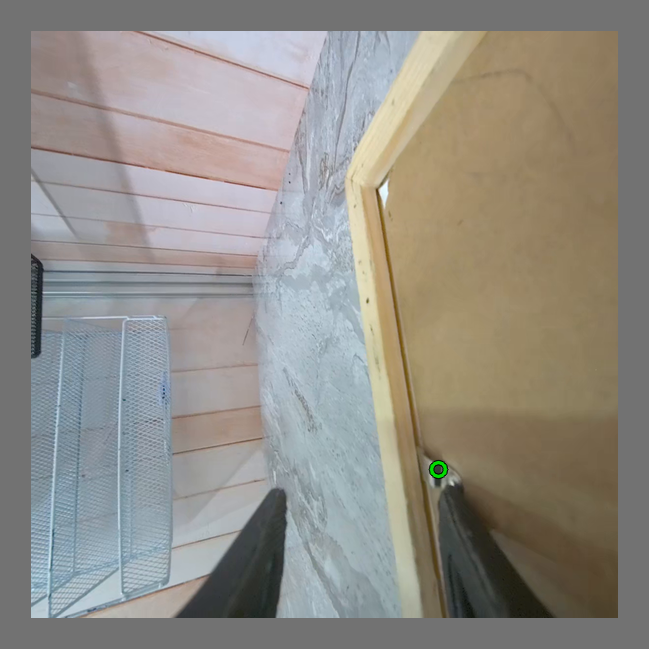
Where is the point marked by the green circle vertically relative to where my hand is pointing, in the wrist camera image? up by 0.4 cm
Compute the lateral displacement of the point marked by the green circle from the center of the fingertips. right by 2.5 cm
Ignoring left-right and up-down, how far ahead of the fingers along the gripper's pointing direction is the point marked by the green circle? approx. 0.8 cm
